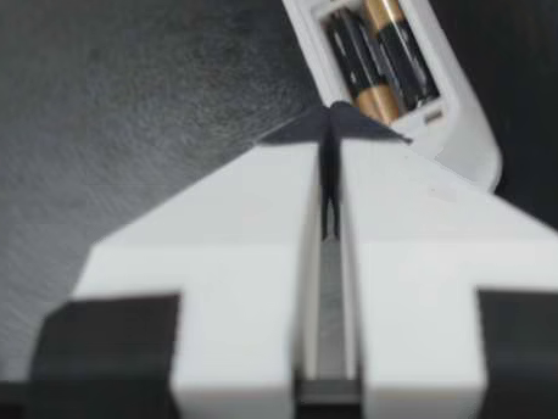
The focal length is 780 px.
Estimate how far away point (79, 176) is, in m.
0.341
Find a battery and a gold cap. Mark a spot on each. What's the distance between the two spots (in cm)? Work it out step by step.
Battery: at (351, 44), depth ≈ 27.8 cm
Gold cap: at (381, 4), depth ≈ 27.7 cm
Offset across the image ≈ 1.8 cm
Depth offset = 27.8 − 27.7 = 0.1 cm
Total distance = √(offset across the image² + depth offset²) = √(1.8² + 0.1²) = 1.8 cm
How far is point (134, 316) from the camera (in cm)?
6.1
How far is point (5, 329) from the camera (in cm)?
33.4
